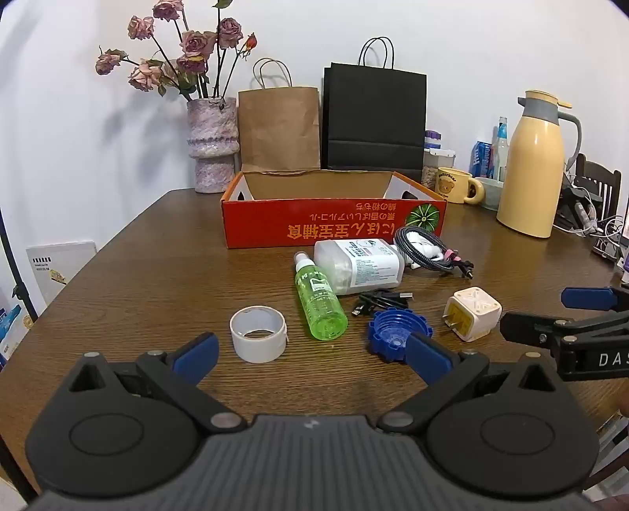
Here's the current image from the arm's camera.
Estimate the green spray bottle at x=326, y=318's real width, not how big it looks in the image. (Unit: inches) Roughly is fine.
The green spray bottle at x=326, y=318: about 1 inch.
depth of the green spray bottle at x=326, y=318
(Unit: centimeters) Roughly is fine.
Somewhere near 23 centimeters.
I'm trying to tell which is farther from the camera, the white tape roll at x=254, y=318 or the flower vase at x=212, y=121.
The flower vase, by depth.
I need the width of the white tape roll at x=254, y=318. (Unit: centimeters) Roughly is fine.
4 centimeters wide.
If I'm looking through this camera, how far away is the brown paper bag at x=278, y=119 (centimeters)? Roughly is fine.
67 centimeters or so.
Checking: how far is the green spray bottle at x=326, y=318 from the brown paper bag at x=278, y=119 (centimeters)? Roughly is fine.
approx 60 centimeters
